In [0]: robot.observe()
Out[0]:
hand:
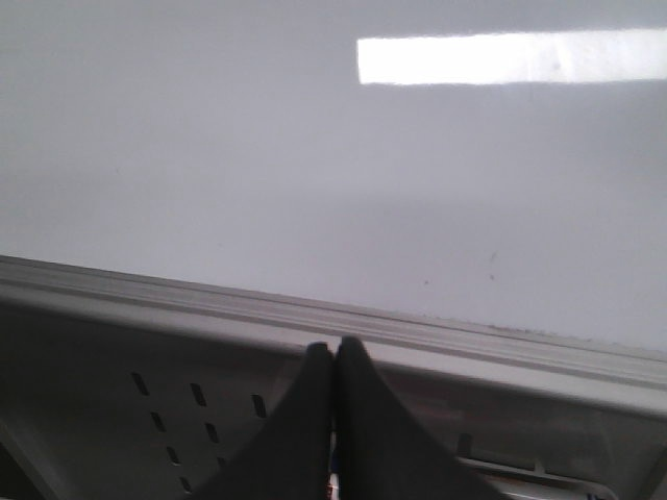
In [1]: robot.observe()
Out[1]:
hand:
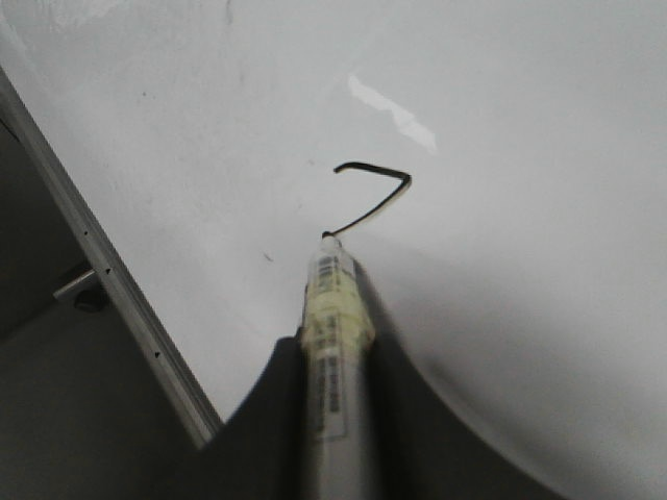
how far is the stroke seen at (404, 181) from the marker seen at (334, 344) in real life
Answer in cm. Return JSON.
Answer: {"result_cm": 7.4}
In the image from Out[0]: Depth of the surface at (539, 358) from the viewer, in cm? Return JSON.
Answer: {"result_cm": 19.3}
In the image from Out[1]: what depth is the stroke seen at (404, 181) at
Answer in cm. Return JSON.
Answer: {"result_cm": 15.9}
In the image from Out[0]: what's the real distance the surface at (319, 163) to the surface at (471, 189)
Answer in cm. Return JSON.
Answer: {"result_cm": 6.0}
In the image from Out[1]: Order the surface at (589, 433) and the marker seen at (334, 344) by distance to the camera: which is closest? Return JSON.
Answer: {"result": "marker seen at (334, 344)"}
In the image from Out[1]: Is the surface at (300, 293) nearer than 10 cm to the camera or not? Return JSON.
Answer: {"result": false}
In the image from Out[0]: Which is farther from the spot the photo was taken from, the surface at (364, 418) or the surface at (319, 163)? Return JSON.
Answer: {"result": "surface at (319, 163)"}
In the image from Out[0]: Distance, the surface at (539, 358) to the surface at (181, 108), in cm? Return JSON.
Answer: {"result_cm": 17.5}
